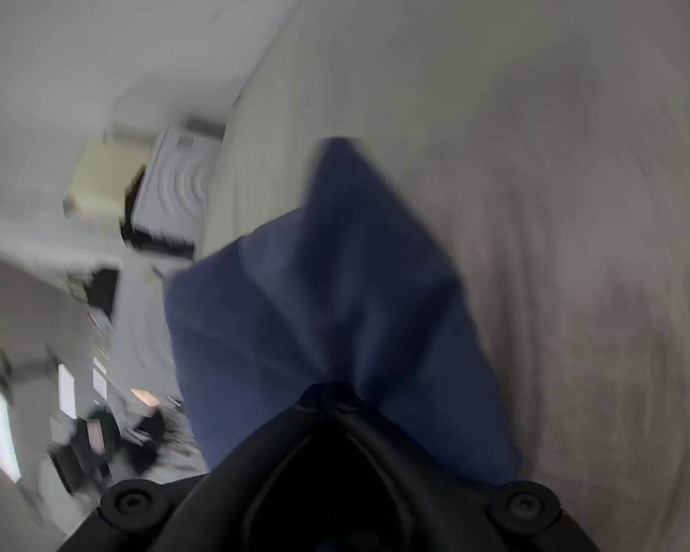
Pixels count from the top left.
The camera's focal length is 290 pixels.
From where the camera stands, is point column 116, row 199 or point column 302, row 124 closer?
point column 302, row 124
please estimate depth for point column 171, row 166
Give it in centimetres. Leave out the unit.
110.0
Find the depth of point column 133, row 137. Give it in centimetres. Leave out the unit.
129.4
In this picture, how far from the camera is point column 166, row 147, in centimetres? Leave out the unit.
109.8
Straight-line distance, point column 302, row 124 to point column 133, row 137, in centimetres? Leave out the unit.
180.5
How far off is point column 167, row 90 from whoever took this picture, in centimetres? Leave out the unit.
101.4
